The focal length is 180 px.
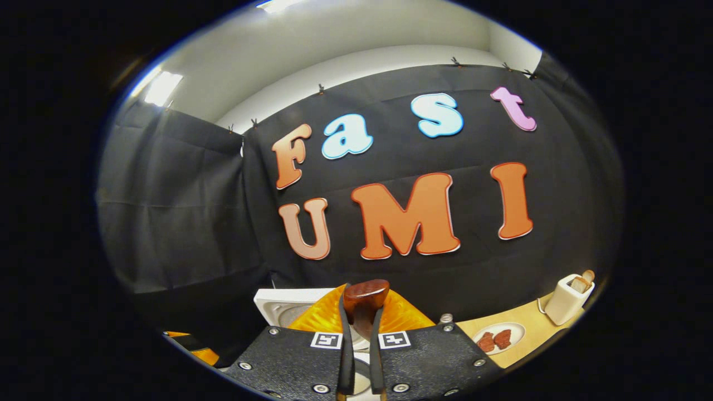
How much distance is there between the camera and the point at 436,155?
0.577 m

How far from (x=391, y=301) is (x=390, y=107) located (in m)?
0.772

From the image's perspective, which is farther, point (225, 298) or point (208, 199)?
point (208, 199)

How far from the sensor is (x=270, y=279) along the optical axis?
2.915ft

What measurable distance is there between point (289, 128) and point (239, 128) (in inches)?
26.41

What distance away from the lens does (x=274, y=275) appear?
897 millimetres

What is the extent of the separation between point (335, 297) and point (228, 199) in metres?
1.014

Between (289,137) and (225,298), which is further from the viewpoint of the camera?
(289,137)

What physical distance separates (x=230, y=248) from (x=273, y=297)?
0.695m

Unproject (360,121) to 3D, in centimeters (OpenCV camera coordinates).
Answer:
(0.8, -40.1, 69.4)

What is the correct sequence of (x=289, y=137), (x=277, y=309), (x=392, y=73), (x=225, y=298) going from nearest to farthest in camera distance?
(x=277, y=309), (x=225, y=298), (x=392, y=73), (x=289, y=137)

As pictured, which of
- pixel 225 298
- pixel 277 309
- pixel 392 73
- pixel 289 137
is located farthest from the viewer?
pixel 289 137

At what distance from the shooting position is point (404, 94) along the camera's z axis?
2.059 ft

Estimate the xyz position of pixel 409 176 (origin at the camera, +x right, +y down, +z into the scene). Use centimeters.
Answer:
(18.0, -11.1, 61.3)

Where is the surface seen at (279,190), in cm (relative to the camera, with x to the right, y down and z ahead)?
(-40.8, -7.9, 85.1)

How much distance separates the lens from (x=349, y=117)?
0.714 m

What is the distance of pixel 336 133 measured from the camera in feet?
2.415

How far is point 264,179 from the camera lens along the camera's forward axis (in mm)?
919

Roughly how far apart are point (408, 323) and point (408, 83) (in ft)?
2.999

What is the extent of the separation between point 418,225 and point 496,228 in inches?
11.57

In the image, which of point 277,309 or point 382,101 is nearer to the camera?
point 277,309

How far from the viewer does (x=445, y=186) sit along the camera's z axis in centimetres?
56.1

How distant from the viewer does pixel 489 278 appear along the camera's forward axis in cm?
47.3
